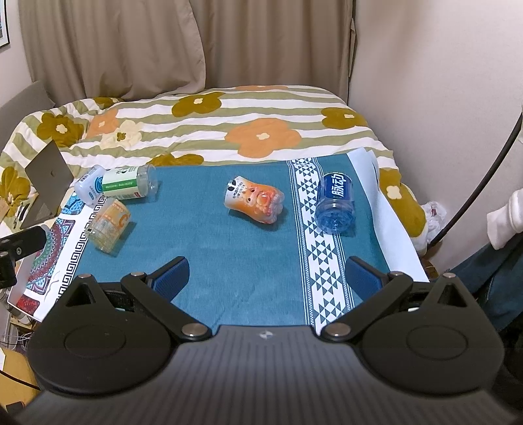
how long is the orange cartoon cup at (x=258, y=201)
About 0.094 metres.

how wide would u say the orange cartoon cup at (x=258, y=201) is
I'd say 0.051 metres.

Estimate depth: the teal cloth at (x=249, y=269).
Roughly 0.348 metres from the viewpoint.

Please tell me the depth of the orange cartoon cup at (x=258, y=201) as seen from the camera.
I'd estimate 0.370 metres.

